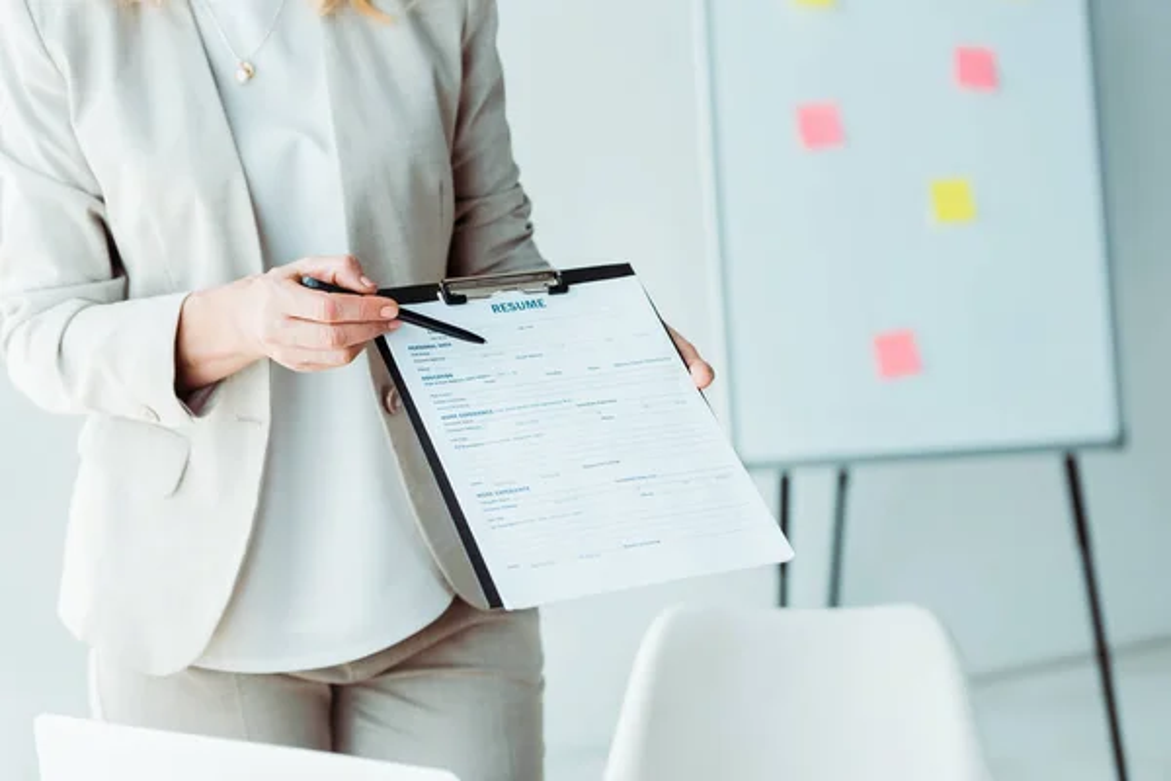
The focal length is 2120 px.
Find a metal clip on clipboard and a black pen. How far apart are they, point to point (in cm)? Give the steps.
Metal clip on clipboard: pixel (500, 286), depth ≈ 177.9 cm
Black pen: pixel (404, 315), depth ≈ 170.5 cm
Offset in the image plane ≈ 7.9 cm
Depth offset = 177.9 - 170.5 = 7.4 cm
Total distance = sqrt(offset in the image plane^2 + depth offset^2) = sqrt(7.9^2 + 7.4^2) = 10.8 cm
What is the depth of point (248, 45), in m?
1.911
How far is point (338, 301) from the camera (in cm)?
166.2
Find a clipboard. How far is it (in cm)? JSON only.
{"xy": [451, 303], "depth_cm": 174.9}
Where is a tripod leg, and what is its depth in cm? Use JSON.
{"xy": [838, 535], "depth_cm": 358.9}
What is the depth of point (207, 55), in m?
1.904
